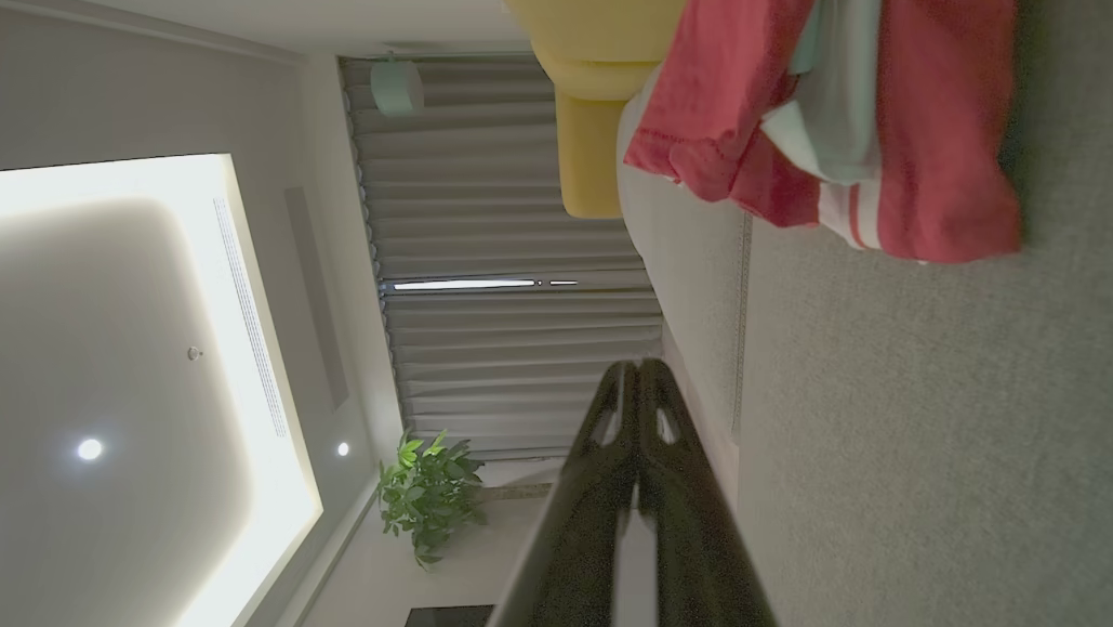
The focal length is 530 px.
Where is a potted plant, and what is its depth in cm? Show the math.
Pixel: (432, 482)
Edges: (427, 448), (439, 559)
Size in pixels = sqrt((439 - 427)**2 + (559 - 448)**2) = 112 px
Physical size ~ 71.0 cm
Depth = focal length * physical size / size in pixels = 530 * 71.0 / 112 = 336.0 cm
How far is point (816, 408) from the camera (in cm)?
26.4
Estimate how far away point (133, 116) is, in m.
2.087
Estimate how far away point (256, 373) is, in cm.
283.4
